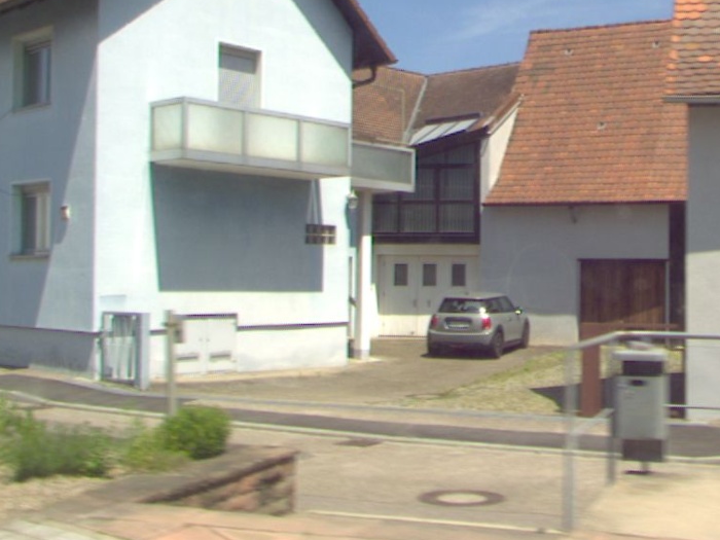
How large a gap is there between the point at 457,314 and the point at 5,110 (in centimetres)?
998

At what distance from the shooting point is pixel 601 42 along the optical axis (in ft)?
95.5

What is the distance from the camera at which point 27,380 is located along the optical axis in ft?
57.6

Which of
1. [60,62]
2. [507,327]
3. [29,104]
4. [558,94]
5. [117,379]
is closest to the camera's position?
[117,379]

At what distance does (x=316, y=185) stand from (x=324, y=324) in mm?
2724

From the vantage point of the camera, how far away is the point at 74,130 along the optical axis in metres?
18.4

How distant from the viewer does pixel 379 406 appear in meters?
14.5

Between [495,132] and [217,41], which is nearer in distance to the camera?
[217,41]

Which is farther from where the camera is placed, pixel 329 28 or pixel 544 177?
pixel 544 177

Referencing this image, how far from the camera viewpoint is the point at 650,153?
84.5 feet

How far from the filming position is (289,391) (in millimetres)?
16975

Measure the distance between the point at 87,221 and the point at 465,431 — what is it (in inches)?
330

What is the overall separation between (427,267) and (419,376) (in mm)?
9580

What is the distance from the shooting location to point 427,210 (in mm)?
32337

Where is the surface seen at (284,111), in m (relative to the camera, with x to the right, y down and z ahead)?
(-1.42, -2.98, 20.28)

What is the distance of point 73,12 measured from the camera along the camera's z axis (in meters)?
18.5

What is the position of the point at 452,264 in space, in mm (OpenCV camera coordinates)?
(2645, -149, 28607)

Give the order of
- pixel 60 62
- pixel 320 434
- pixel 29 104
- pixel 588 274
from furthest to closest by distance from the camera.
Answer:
pixel 588 274
pixel 29 104
pixel 60 62
pixel 320 434

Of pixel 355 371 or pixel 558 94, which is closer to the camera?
pixel 355 371

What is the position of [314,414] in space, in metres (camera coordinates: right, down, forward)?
(-0.57, 1.87, 14.00)

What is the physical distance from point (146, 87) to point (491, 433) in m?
9.32

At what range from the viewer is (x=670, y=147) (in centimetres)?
2565

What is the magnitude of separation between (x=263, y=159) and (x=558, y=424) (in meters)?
8.30
